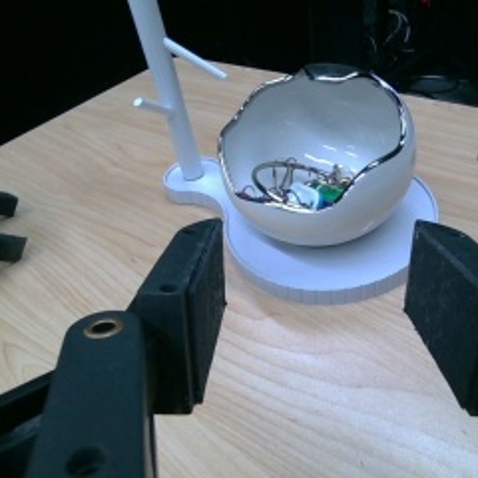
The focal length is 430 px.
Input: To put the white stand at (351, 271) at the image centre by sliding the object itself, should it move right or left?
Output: Left.
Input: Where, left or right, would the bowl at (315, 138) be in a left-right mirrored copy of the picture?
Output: Left.
